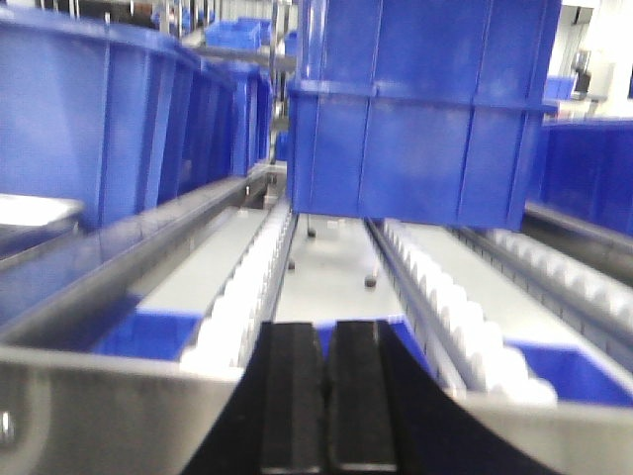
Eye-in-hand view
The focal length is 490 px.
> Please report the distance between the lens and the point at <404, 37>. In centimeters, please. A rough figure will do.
62 centimeters
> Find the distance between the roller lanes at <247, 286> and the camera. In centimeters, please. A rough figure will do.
34 centimeters
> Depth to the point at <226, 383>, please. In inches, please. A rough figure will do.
7 inches
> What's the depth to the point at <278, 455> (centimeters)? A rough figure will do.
7 centimeters
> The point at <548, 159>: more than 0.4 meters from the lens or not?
yes
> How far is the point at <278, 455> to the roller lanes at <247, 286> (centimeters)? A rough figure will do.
28 centimeters
